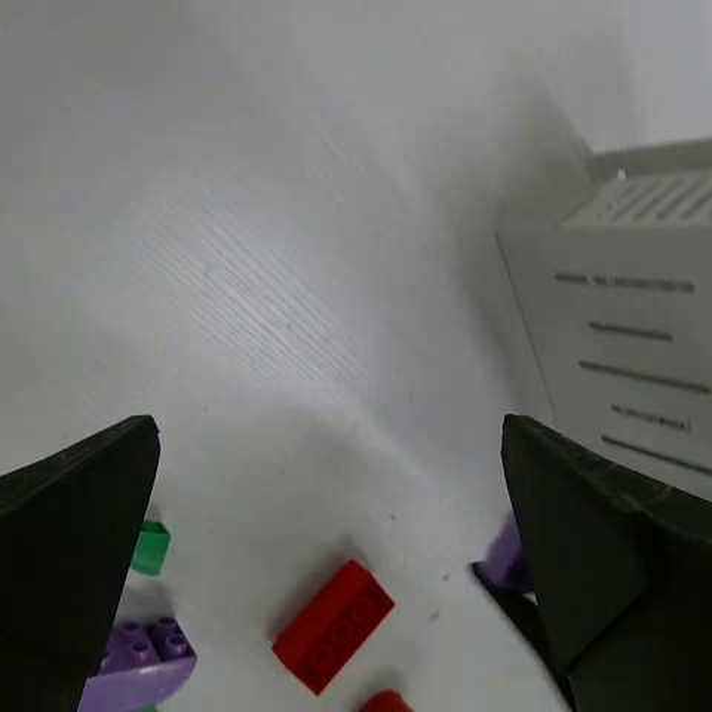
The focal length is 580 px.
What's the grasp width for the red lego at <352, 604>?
3.6 centimeters

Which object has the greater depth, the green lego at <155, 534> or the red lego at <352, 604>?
The red lego

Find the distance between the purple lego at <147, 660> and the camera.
24.2 centimeters

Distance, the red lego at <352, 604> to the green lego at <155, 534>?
11.8 centimeters

